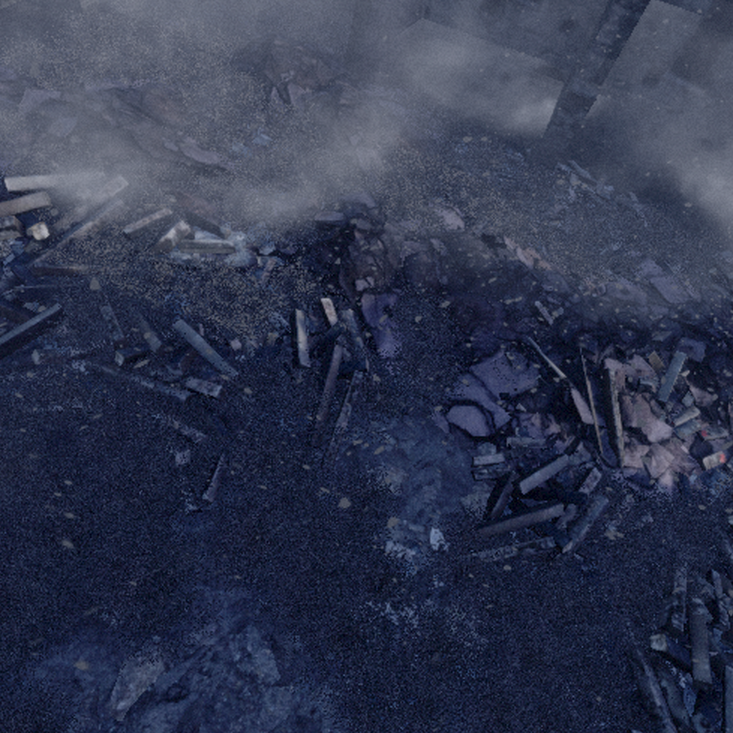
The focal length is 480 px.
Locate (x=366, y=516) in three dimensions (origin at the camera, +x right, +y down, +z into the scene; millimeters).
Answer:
(9, 2004, 6199)

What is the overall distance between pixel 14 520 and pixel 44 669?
1611 millimetres

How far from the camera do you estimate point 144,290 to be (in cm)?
748

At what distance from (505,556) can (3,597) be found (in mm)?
5881

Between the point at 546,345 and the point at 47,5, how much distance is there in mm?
13428

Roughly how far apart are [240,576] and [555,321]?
700 cm

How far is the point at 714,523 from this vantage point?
7488 millimetres

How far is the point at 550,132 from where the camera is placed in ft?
39.0

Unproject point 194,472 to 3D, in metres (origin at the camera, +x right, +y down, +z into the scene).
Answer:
(-2.18, 1.38, 6.10)

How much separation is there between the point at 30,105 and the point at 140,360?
602 cm

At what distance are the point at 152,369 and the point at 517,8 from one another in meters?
11.6

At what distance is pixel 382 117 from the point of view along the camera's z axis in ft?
39.3

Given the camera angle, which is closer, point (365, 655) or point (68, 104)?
point (365, 655)

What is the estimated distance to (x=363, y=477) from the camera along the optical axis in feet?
21.5

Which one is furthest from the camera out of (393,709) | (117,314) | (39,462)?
(117,314)

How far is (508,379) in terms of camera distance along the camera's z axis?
8.23 metres

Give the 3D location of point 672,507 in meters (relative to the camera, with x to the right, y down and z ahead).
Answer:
(5.01, 2.32, 7.46)

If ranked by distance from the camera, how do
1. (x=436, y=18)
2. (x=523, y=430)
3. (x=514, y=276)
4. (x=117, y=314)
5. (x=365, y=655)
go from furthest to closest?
(x=436, y=18) > (x=514, y=276) > (x=523, y=430) > (x=117, y=314) > (x=365, y=655)

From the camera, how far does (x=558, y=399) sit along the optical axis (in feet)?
26.9

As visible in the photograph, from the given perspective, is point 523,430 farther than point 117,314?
Yes

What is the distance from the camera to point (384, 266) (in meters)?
8.84

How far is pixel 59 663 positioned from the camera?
490 cm

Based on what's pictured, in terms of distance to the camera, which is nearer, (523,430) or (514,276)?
(523,430)
